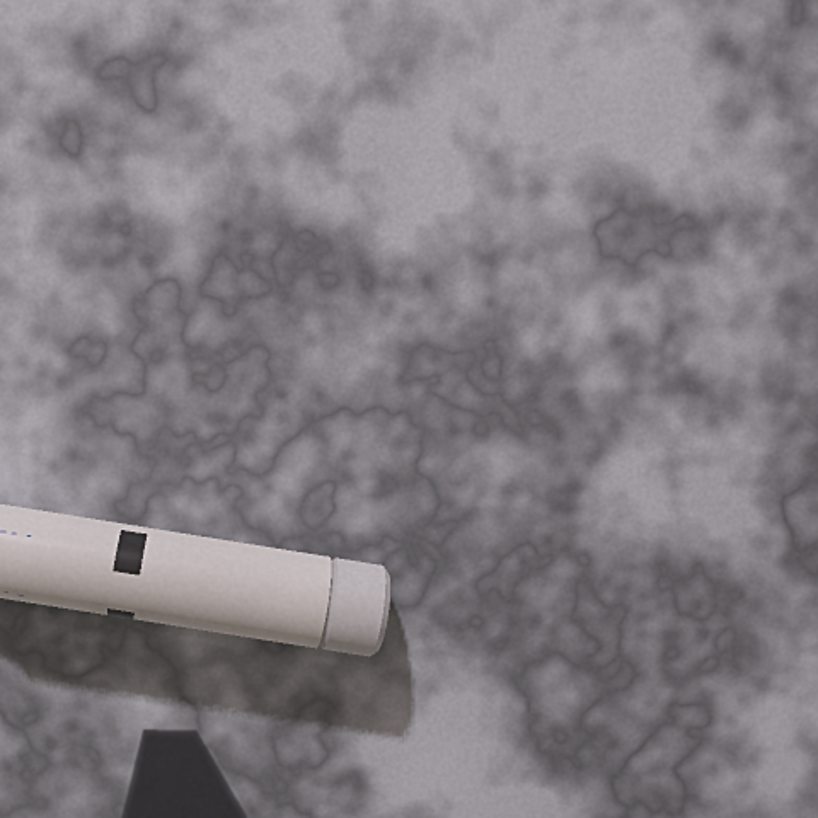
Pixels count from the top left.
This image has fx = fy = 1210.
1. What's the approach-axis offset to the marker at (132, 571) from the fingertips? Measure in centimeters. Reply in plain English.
The fingertips would come level with the marker at (132, 571) after a forward move of 8 centimeters.
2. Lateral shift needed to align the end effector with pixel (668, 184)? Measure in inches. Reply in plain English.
The off-center distance of pixel (668, 184) from the gripper centerline is 4 inches to the right.
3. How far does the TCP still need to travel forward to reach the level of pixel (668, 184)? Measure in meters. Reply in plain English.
The fingertips would come level with pixel (668, 184) after a forward move of 0.10 meters.
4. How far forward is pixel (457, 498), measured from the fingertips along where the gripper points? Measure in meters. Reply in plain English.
The axial distance from the jaws to pixel (457, 498) is 0.10 meters.
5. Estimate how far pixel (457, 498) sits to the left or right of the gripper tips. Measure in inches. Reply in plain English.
The left/right displacement of pixel (457, 498) relative to the tool tip is 2 inches to the right.
